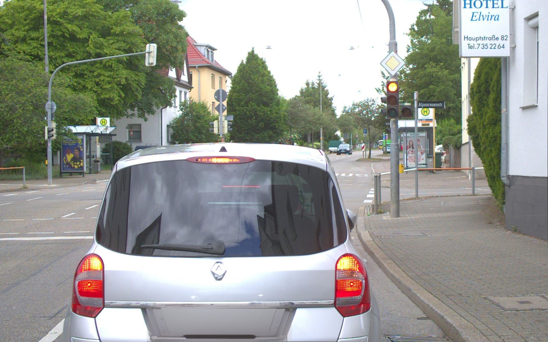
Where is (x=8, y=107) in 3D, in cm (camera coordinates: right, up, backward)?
(-1324, 299, -4902)

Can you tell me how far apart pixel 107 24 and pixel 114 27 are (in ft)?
1.67

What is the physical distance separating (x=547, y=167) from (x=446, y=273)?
403 centimetres

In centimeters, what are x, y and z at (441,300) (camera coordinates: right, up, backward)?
(163, -128, -944)

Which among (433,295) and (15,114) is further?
(15,114)

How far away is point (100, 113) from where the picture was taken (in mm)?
61197

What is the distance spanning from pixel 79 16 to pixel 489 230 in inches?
1923

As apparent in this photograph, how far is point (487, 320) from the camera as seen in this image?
8382 millimetres

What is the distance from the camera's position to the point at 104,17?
63.6 metres

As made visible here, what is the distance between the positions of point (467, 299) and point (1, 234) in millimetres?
11800

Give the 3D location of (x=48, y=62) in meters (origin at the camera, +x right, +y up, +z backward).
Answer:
(-13.84, 6.45, -60.53)

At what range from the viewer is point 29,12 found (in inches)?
2560

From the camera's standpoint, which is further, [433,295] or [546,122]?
[546,122]

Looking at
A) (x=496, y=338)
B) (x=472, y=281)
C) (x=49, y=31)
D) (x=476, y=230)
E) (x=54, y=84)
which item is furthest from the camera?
(x=49, y=31)

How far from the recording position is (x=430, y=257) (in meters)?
13.2

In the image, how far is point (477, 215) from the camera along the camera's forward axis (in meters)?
20.9

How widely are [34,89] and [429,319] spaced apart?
42.8m

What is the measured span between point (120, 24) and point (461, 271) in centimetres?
5469

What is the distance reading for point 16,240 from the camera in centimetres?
1735

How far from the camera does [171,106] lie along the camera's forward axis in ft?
260

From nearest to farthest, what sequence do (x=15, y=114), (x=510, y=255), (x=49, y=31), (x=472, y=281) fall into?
(x=472, y=281)
(x=510, y=255)
(x=15, y=114)
(x=49, y=31)

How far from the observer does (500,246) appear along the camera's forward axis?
14.2m

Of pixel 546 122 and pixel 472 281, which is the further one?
pixel 546 122
